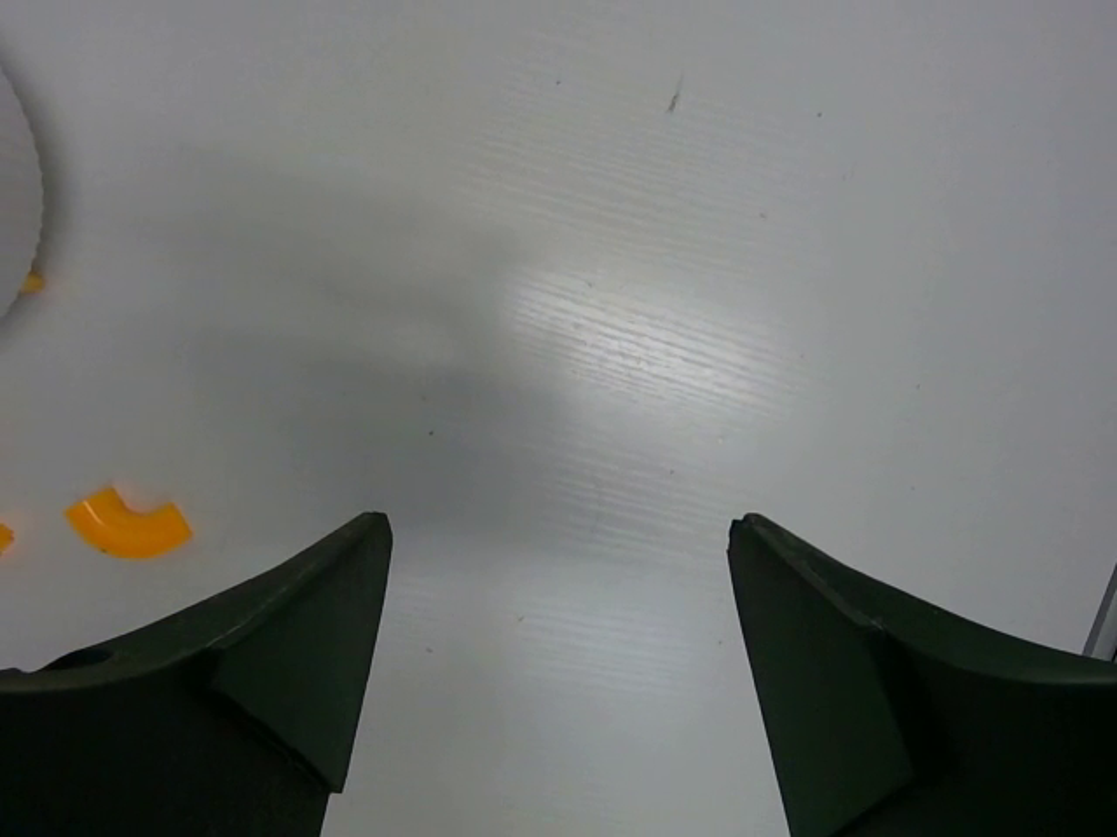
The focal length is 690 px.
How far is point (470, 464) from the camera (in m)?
0.281
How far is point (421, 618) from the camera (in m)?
0.289
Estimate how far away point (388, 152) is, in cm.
25.6
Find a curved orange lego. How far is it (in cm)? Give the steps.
Pixel: (126, 532)
Edges: (69, 509), (185, 541)
Apparent span = √((185 − 69)² + (541 − 509)²) = 120 px
True span ≈ 4.3 cm
Depth = focal length × true span / apparent span = 690 × 4.3 / 120 = 24.7 cm
